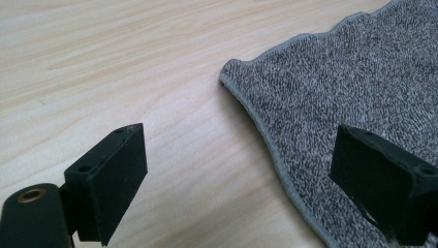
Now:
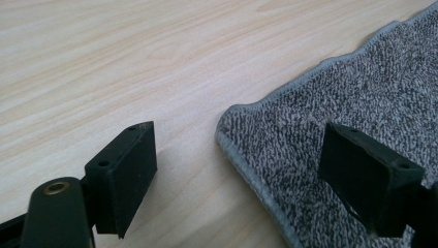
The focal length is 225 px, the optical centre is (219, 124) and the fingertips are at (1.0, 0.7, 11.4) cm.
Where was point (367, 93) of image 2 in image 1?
[332, 59]
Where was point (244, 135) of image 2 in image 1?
[238, 75]
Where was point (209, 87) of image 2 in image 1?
[216, 49]
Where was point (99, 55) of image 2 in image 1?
[138, 25]
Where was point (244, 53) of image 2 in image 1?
[243, 29]
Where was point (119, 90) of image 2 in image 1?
[151, 48]
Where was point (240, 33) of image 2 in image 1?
[240, 16]
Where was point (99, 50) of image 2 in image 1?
[137, 21]
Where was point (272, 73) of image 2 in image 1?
[263, 44]
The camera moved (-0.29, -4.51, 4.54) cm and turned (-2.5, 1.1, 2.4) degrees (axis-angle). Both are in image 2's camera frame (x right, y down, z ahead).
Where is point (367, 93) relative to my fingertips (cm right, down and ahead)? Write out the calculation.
Same point in image 1: (332, 59)
Lens distortion: small
Corrected for the turn = (332, 59) rotated by (2.5, -1.1, -2.4) degrees = (325, 44)
Parallax in y = 44 - 93 = -49 px
Pixels from centre = 44 - 124 = -80 px
Depth = (focal length · move down - pixels from centre · move ahead) / parallax = (225 · (-4.51) - (-80) · 4.54) / (-49) = (-1014.75 - (-363.2)) / (-49) = -651.55 / (-49) = 13.3 cm
Right of the camera = (x - centre x) · depth / focal length = (367 - 219) · 13.3 / 225 = 8.7 cm
Down from the camera = (y - centre y) · depth / focal length = (93 - 124) · 13.3 / 225 = -1.8 cm
From the fingertips = (right, down, depth) - fingertips = (8.7, -1.8, 13.3) - (1.0, 0.7, 11.4) = (7.7, -2.5, 1.9) cm
Between the fingers? no
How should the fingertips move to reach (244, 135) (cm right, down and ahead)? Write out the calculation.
Same point in image 1: (238, 75)
Lens distortion: small
Corrected for the turn = (238, 75) rotated by (2.5, -1.1, -2.4) degrees = (232, 64)
Parallax in y = 64 - 135 = -71 px
Pixels from centre = 64 - 124 = -60 px
Depth = (focal length · move down - pixels from centre · move ahead) / parallax = (225 · (-4.51) - (-60) · 4.54) / (-71) = (-1014.75 - (-272.4)) / (-71) = -742.35 / (-71) = 10.5 cm
Right of the camera = (x - centre x) · depth / focal length = (244 - 219) · 10.5 / 225 = 1.2 cm
Down from the camera = (y - centre y) · depth / focal length = (135 - 124) · 10.5 / 225 = 0.5 cm
From the fingertips = (right, down, depth) - fingertips = (1.2, 0.5, 10.5) - (1.0, 0.7, 11.4) = (0.2, -0.2, -0.9) cm
Between the fingers? yes
